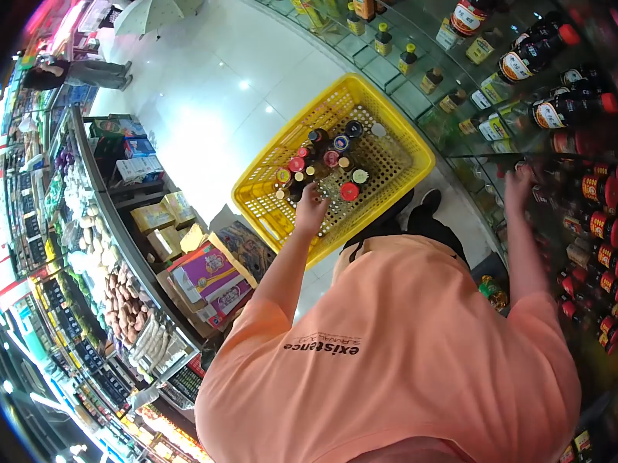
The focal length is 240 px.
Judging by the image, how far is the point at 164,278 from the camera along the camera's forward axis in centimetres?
126.7

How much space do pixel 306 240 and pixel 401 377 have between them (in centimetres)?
40.2

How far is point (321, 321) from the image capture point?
0.285 meters

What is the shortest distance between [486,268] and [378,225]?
3.159ft

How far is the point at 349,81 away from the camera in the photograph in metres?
0.600

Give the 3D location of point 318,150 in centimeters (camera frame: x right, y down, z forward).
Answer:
(3.4, -32.4, 90.8)

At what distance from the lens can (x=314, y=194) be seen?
64.9cm

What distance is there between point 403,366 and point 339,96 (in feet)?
2.409

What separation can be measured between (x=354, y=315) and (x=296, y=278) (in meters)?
0.258

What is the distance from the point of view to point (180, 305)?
3.924 ft

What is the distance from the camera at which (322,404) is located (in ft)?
0.598

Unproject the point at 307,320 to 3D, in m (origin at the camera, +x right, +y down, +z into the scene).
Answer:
(-0.004, 0.120, 0.304)

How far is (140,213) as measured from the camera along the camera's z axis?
147.3 cm

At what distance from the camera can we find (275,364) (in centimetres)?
23.8

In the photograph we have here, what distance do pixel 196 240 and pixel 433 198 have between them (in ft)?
5.117

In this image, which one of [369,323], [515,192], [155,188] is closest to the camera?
[369,323]

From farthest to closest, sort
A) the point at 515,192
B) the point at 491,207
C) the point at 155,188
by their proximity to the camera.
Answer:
the point at 155,188 > the point at 491,207 > the point at 515,192

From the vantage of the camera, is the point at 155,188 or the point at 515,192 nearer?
the point at 515,192

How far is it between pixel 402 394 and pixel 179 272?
52.07 inches

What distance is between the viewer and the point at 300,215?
24.48 inches

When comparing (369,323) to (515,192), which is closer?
(369,323)

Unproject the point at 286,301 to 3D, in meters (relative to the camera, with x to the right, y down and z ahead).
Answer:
(-0.049, 0.151, 0.495)
